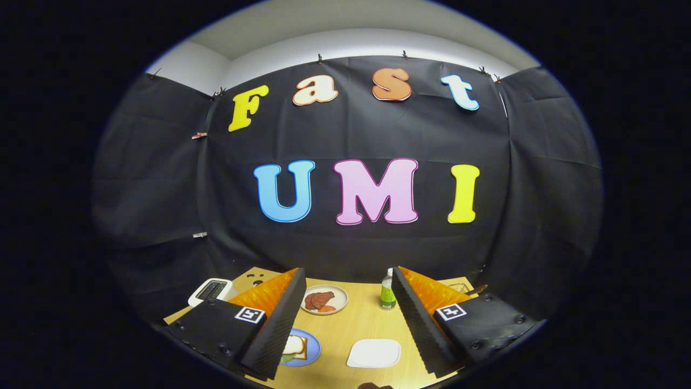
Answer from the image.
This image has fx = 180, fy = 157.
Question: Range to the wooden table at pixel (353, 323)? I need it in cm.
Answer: The depth is 48.0 cm.

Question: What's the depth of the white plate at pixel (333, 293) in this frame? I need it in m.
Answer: Its depth is about 0.666 m.

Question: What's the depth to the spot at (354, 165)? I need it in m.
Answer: Around 0.747 m.

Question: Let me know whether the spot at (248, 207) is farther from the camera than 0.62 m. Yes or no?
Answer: yes

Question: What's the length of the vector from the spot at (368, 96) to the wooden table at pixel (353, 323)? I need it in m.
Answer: Roughly 1.105 m.

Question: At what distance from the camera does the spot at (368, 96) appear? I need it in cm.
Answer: Estimated at 71.9 cm.

